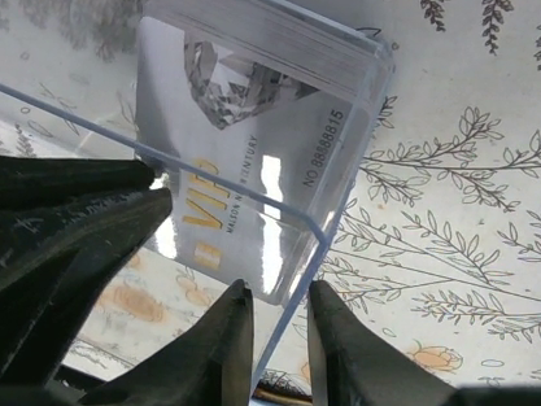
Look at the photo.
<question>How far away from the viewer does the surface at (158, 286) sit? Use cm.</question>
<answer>Around 25.7 cm</answer>
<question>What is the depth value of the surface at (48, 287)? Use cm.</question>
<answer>Around 11.9 cm</answer>
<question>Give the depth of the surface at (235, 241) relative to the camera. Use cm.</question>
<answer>Around 16.2 cm</answer>
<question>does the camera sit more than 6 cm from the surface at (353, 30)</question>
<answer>Yes</answer>
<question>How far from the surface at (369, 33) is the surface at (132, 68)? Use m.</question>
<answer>Around 0.074 m</answer>
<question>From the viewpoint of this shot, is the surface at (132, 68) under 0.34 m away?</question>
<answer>Yes</answer>
